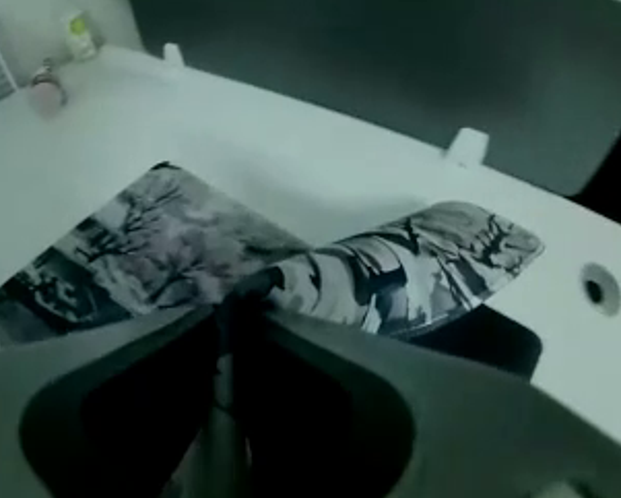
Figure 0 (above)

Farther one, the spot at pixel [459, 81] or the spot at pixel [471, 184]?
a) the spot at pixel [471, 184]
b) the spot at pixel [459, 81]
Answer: a)
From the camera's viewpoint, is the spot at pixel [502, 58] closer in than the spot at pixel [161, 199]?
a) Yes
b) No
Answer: a)
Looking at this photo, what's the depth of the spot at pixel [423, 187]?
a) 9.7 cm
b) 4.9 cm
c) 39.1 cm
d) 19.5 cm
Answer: c)
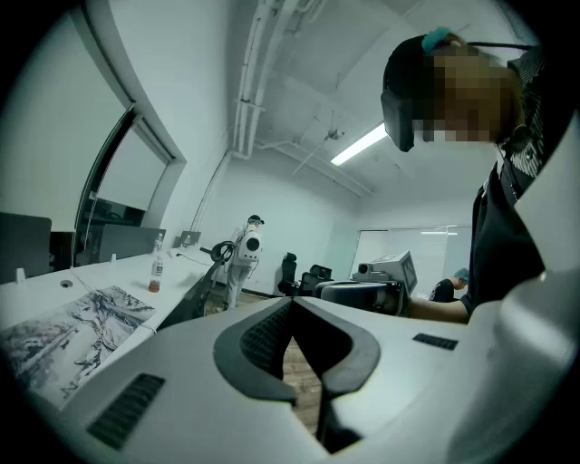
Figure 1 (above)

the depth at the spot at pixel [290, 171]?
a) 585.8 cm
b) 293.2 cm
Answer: b)
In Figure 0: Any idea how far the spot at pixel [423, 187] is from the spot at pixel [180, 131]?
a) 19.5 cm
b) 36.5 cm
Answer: b)
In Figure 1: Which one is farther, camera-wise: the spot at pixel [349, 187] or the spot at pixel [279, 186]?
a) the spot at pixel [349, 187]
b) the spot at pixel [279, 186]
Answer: a)
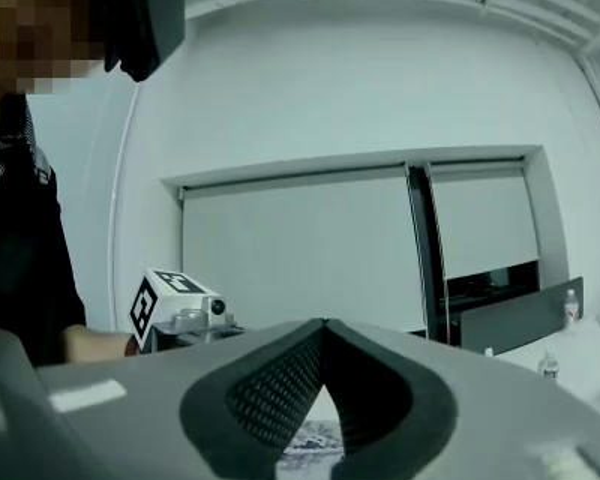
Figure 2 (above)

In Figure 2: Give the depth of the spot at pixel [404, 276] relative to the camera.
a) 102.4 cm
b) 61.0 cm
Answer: a)
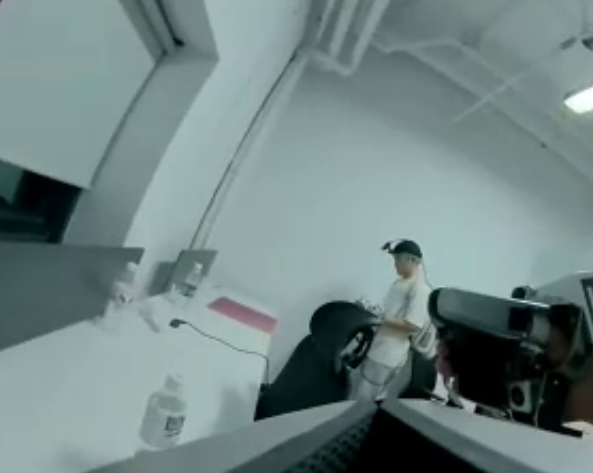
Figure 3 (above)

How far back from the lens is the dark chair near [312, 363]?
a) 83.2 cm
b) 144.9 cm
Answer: a)
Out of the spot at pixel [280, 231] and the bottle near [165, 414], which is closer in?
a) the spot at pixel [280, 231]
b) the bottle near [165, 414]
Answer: b)
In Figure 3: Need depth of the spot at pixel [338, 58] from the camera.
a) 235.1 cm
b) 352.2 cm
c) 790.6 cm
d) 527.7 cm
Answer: a)
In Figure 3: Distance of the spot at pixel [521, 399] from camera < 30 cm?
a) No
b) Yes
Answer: b)
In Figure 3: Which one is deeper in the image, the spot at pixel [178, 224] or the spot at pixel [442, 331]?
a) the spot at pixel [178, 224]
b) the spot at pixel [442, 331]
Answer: a)
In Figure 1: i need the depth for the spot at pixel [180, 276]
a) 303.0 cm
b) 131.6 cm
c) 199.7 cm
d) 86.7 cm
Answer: d)
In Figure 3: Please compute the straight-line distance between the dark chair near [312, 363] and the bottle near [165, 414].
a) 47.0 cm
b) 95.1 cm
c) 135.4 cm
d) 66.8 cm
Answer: a)
